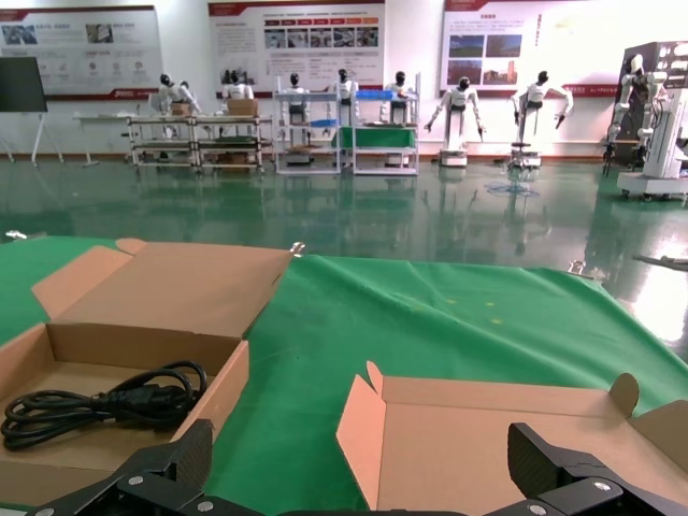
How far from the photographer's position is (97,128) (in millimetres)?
6060

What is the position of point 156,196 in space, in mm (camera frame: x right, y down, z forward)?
(-2028, -688, 4481)

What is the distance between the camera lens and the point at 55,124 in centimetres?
611.2

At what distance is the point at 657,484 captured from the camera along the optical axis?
0.347 m

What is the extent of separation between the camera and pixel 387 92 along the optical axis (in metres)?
4.833

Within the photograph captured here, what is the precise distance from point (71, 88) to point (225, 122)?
2.653m

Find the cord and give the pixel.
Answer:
(97, 403)

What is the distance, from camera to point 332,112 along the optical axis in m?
5.200

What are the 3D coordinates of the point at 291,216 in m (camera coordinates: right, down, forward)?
(-0.493, -0.398, 3.826)

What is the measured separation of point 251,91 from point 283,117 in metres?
0.531

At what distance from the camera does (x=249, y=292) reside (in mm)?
533

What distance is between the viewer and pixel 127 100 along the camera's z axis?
233.48 inches

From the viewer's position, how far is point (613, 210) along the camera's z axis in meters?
4.011

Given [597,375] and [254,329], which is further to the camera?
[254,329]

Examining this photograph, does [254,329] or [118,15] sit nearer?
[254,329]

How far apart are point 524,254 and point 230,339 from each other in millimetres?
2901

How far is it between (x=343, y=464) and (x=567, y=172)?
5917mm

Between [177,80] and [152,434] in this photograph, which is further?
[177,80]
